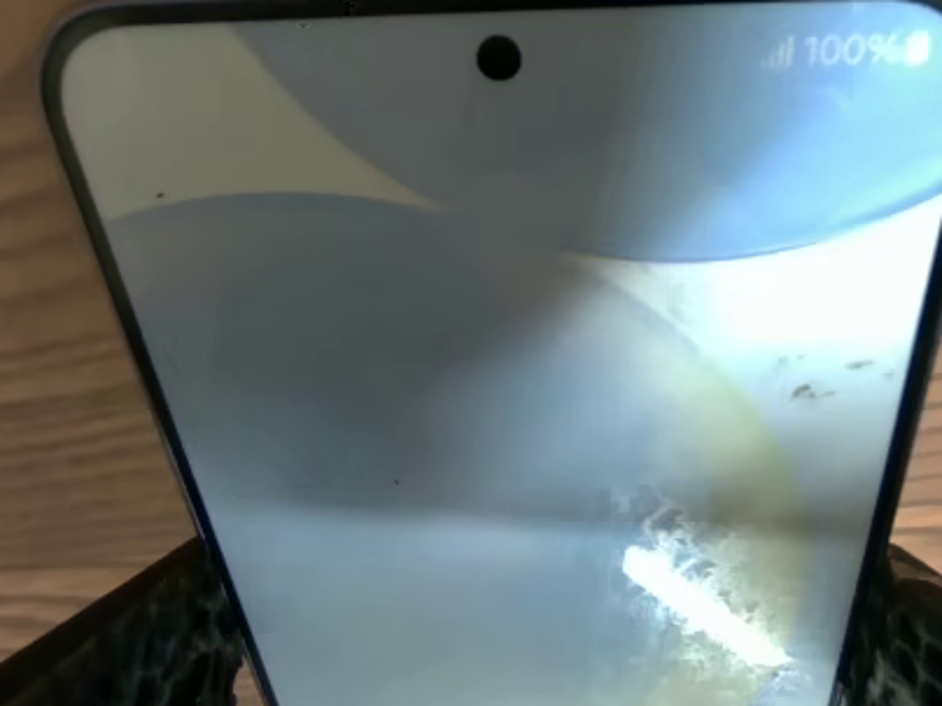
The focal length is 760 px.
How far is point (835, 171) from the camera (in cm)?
6.1
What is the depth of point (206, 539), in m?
0.084
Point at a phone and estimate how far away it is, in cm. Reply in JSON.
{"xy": [525, 224], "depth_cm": 6.5}
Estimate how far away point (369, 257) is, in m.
0.067
